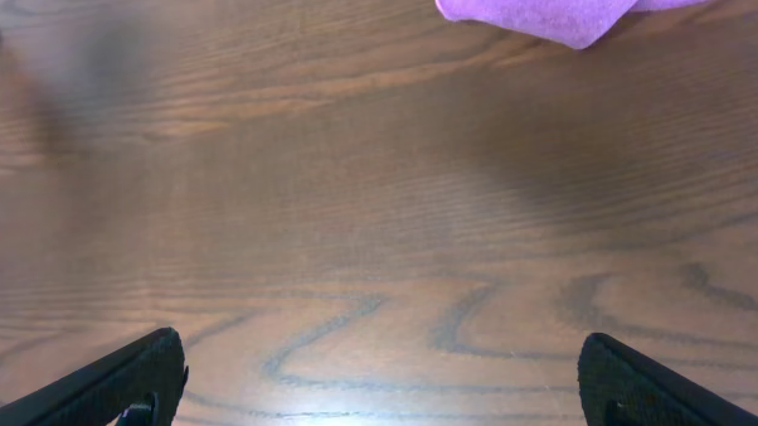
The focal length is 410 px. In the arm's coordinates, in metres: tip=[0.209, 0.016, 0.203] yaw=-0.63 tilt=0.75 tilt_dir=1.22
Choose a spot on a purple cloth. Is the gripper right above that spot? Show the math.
Purple cloth: pixel (565, 14)
Spot straight below the gripper: (449, 342)
Gap right in the picture ≈ 0.095 m
Gap up in the picture ≈ 0.225 m
Picture right, in the arm's axes = (cos(yaw), sin(yaw)) = (cos(-0.63), sin(-0.63)) = (0.808, -0.589)
Picture up, in the arm's axes = (-sin(yaw), cos(yaw)) = (0.589, 0.808)
Move = gap right · picture right + gap up · picture up = 0.095 · (0.808, -0.589) + 0.225 · (0.589, 0.808) = (0.209, 0.126) m
New position = tip + move = (0.209, 0.016) + (0.209, 0.126) = (0.418, 0.142) m
Distance to move = √(0.209² + 0.126²) = 0.244 m
Lined up (within 0.02 m)? 0.244 ≥ 0.02, so no
